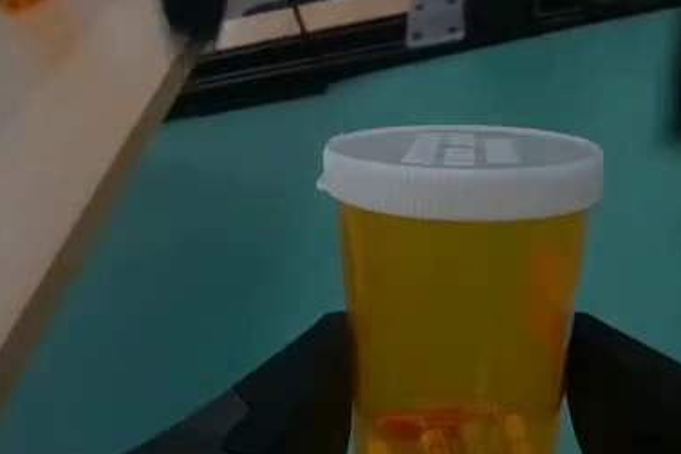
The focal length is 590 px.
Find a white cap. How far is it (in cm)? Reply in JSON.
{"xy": [423, 172], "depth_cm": 7.8}
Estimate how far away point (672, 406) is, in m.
0.069
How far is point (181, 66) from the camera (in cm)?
28.9
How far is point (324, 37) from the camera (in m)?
0.546
